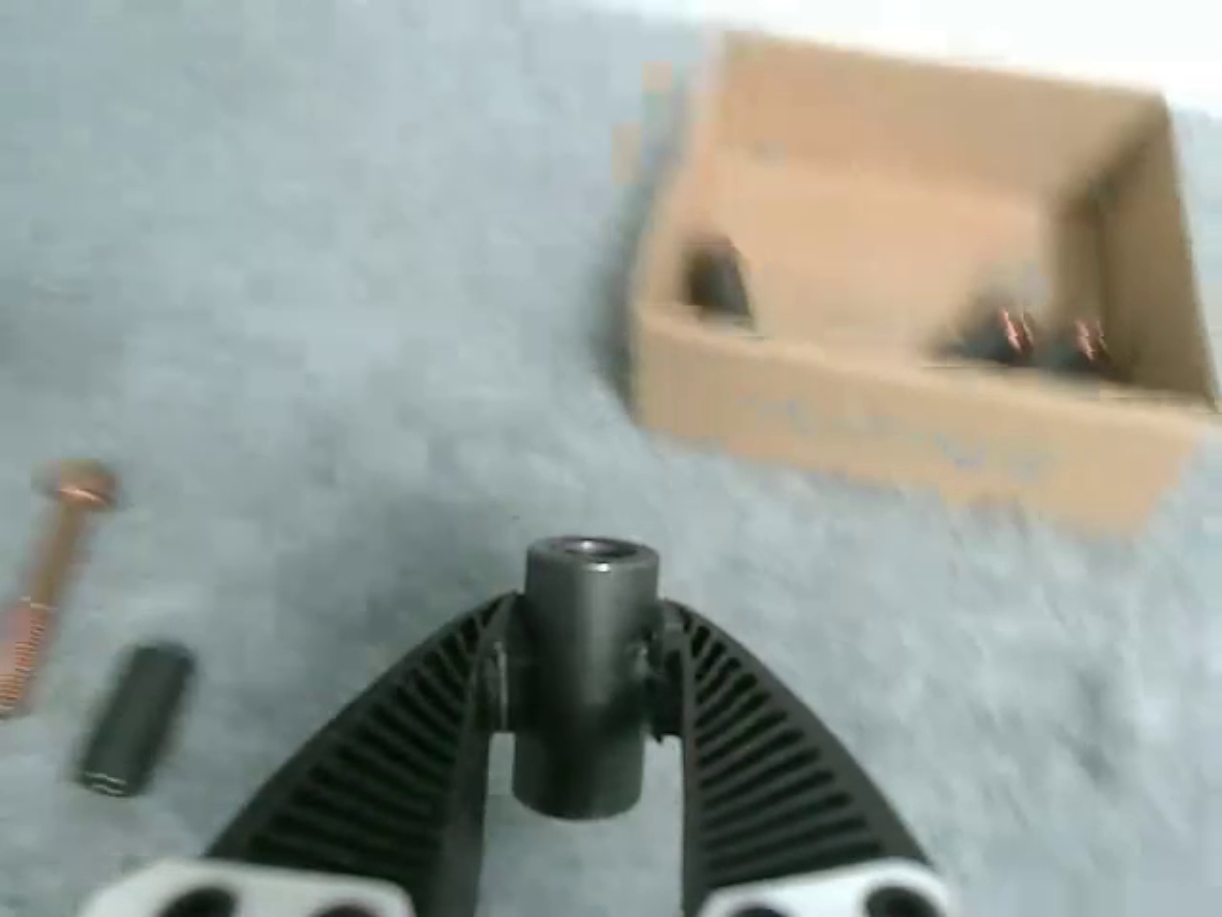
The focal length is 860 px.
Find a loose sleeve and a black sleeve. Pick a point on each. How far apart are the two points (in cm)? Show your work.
Loose sleeve: pixel (136, 715), depth ≈ 21.1 cm
Black sleeve: pixel (583, 589), depth ≈ 11.0 cm
Offset in the image plane ≈ 12.4 cm
Depth offset = 21.1 − 11.0 = 10.1 cm
Straight-line distance = √(offset in the image plane² + depth offset²) = √(12.4² + 10.1²) = 16.0 cm
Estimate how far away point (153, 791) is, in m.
0.213
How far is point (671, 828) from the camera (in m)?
0.206
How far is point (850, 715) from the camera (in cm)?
22.1
